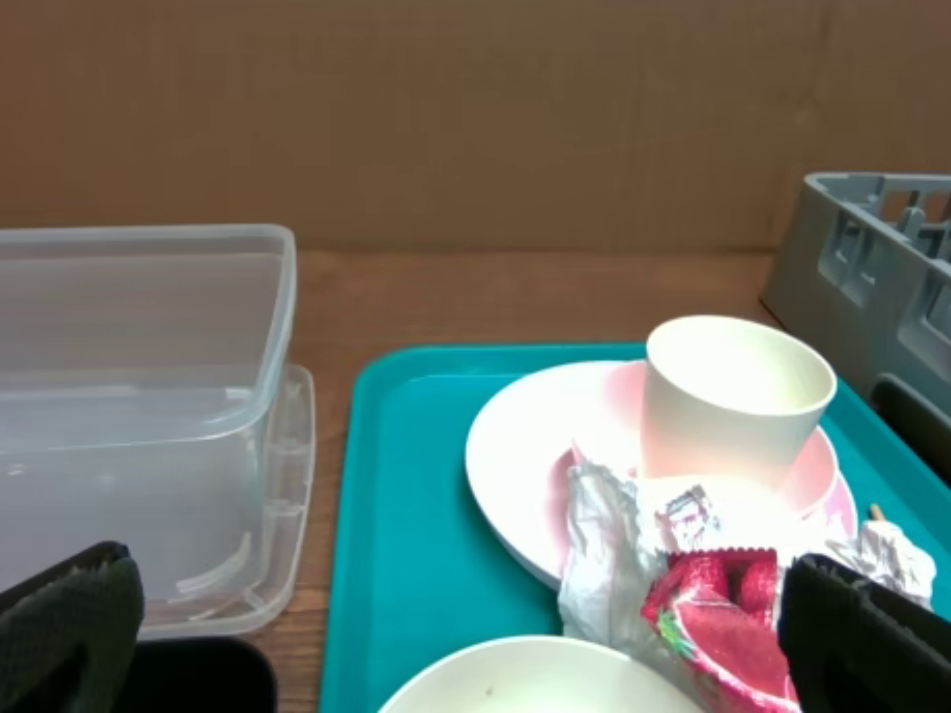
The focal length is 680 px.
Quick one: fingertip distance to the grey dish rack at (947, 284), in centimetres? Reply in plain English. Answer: From the end effector fingertips to the grey dish rack at (947, 284) it is 37.9 centimetres.
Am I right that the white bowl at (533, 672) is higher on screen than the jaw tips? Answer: No.
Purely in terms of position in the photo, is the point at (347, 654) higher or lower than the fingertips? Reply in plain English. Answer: In the photo, the point at (347, 654) appears lower than the fingertips.
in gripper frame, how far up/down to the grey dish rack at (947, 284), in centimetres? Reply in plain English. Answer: The up/down move of the end effector in its own frame that lines it up with the grey dish rack at (947, 284) is 5.9 centimetres down.
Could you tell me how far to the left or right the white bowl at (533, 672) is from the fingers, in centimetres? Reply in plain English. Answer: The side-to-side move that centers the gripper on the white bowl at (533, 672) is 2.3 centimetres right.
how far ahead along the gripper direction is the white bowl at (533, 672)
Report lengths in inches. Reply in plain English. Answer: In the gripper's forward direction, the gap from the tips to the white bowl at (533, 672) measures 3.1 inches.
